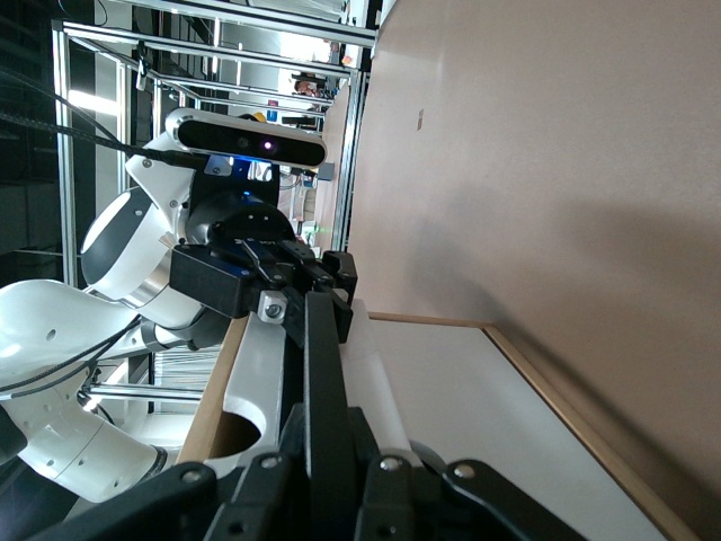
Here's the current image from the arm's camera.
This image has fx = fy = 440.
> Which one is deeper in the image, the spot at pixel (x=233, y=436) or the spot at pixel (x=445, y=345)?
spot at pixel (x=445, y=345)
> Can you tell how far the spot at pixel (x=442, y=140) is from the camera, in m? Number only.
0.539
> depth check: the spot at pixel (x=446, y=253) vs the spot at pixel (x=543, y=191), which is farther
spot at pixel (x=446, y=253)
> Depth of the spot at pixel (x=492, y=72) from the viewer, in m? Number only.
0.408
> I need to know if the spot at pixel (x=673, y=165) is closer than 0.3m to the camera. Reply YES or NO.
YES.
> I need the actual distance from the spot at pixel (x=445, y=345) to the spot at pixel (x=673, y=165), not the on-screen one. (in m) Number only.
0.177
